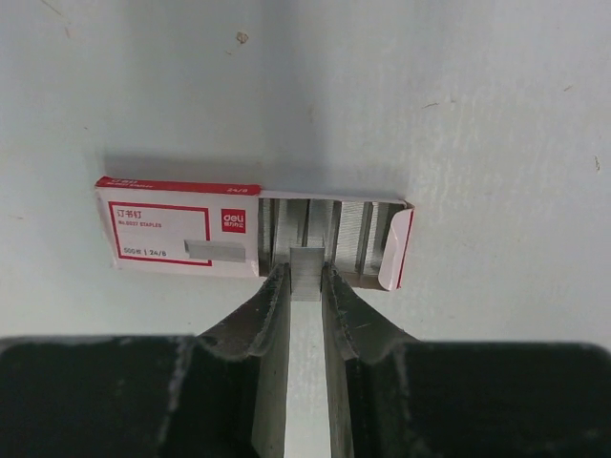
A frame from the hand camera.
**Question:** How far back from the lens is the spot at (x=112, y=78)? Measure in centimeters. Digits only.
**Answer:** 14.5

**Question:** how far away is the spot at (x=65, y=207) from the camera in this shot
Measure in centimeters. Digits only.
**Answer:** 16.8

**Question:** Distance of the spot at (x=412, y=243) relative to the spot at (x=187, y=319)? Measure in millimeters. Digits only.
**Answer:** 116

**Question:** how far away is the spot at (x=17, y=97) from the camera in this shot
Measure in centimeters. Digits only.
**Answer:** 15.1

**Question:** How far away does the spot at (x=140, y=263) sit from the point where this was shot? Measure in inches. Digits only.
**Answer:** 6.4

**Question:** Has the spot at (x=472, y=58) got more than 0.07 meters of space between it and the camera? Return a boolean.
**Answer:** true

